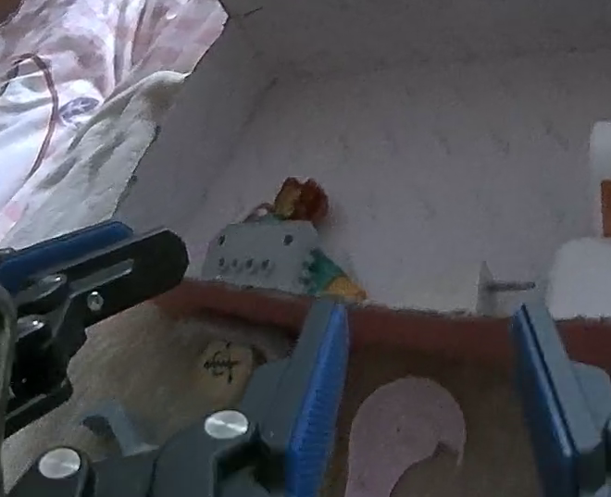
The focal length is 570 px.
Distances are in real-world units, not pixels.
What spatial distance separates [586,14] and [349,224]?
5.84 inches

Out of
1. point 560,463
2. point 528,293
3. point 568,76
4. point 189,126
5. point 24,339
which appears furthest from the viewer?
point 189,126

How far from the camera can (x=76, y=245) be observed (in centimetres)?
18.0

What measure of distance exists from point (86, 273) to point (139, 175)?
12.9cm

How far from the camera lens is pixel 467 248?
0.706 feet

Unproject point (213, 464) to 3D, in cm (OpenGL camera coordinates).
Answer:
(-1.4, -3.1, -7.8)

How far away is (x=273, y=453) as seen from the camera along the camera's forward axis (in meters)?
0.08

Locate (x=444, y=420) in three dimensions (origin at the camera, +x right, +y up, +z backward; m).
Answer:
(0.044, -0.059, -0.180)

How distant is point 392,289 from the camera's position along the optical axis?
22.3 centimetres

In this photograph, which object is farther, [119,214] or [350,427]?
[119,214]

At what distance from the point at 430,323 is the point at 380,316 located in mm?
15

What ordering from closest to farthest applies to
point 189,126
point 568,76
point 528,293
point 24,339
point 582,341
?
point 24,339
point 582,341
point 528,293
point 568,76
point 189,126

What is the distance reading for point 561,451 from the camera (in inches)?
2.88

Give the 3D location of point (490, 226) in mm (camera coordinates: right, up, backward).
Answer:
(73, 8, -215)

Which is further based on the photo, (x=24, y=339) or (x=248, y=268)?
(x=248, y=268)

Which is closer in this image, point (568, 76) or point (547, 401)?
point (547, 401)

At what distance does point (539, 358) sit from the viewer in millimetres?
94

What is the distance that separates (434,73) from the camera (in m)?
0.28

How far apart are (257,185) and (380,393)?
14.3 cm

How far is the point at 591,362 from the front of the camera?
151 millimetres

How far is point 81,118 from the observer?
558 millimetres

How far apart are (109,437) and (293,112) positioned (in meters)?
0.20

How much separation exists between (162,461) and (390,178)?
19.8 centimetres
